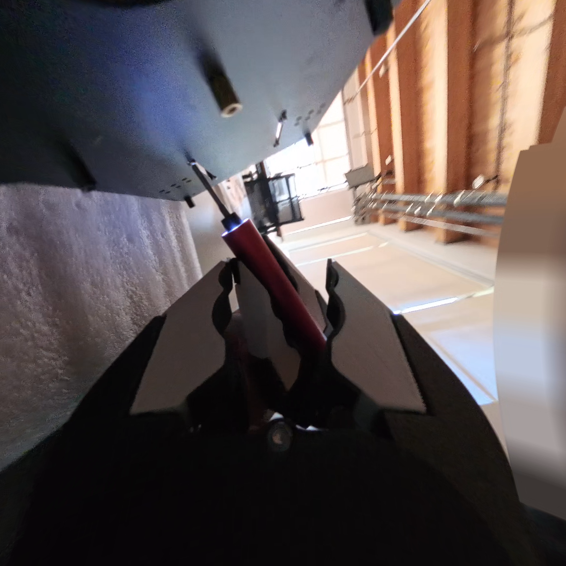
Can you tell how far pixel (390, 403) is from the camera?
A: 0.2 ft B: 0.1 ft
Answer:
A
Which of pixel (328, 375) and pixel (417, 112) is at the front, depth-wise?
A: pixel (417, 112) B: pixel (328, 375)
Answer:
B
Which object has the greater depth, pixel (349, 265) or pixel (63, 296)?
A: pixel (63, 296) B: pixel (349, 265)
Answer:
B
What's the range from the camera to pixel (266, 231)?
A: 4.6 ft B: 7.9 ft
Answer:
B
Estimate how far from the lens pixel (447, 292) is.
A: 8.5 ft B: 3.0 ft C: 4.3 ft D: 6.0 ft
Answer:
A
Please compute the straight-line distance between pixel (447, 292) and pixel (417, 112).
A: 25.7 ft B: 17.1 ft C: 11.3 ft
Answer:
C
